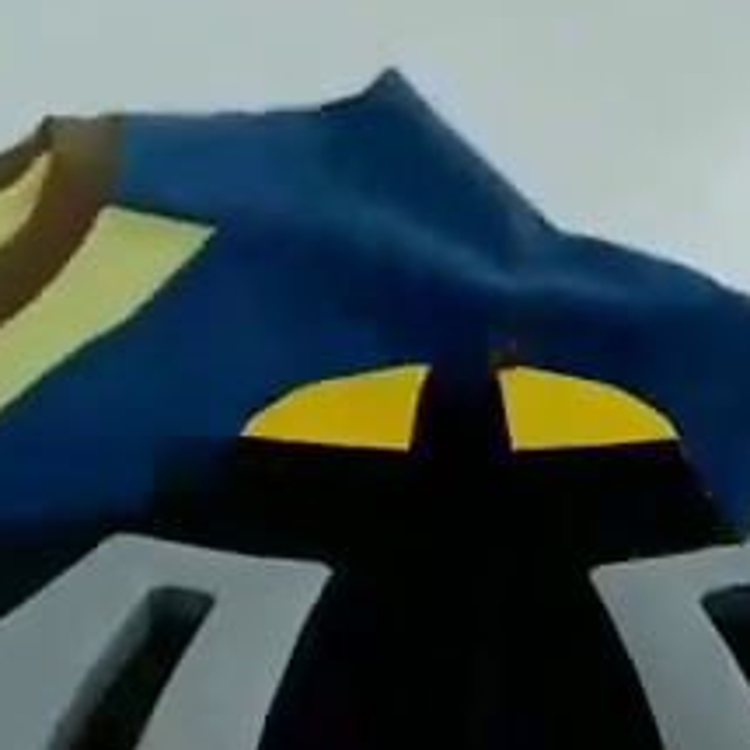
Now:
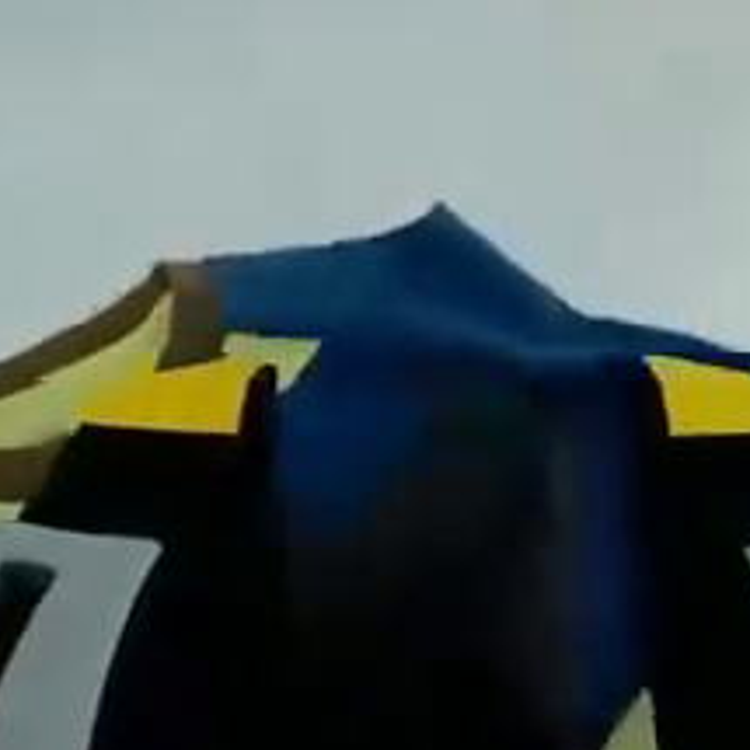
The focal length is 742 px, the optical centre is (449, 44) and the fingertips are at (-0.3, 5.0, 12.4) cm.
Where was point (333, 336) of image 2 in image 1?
[232, 225]
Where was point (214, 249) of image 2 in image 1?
[122, 108]
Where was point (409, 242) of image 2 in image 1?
[354, 119]
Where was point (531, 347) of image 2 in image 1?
[489, 267]
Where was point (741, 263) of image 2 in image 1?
[724, 199]
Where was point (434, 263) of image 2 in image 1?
[381, 148]
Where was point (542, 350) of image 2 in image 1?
[501, 274]
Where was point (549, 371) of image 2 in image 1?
[502, 290]
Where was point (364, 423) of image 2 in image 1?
[256, 345]
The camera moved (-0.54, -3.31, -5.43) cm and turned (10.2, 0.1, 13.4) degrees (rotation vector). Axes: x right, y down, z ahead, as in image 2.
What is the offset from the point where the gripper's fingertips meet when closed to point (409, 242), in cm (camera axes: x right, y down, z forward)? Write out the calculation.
In image 1: (354, 119)
Lens distortion: too large to triangulate
Estimated depth ≈ 26.7 cm
Right of the camera ≈ -1.5 cm
Down from the camera ≈ 7.3 cm
Offset = (right, down, depth) - fingertips = (-1.5, 7.3, 26.7) - (-0.3, 5.0, 12.4) = (-1.2, 2.3, 14.3) cm
Between the fingers? no
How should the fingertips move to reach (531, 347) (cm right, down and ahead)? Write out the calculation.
In image 1: (489, 267)
Lens distortion: too large to triangulate
Estimated depth ≈ 21.5 cm
Right of the camera ≈ 2.5 cm
Down from the camera ≈ 9.4 cm
Offset = (right, down, depth) - fingertips = (2.5, 9.4, 21.5) - (-0.3, 5.0, 12.4) = (2.8, 4.4, 9.1) cm
Between the fingers? no
